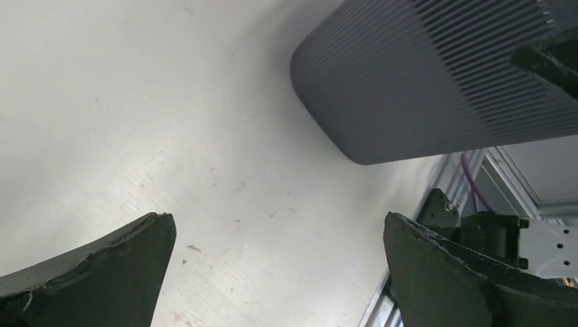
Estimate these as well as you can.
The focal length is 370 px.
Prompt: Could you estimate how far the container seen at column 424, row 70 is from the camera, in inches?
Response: 13

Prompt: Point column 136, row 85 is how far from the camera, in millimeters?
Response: 375

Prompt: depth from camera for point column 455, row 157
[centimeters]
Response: 66

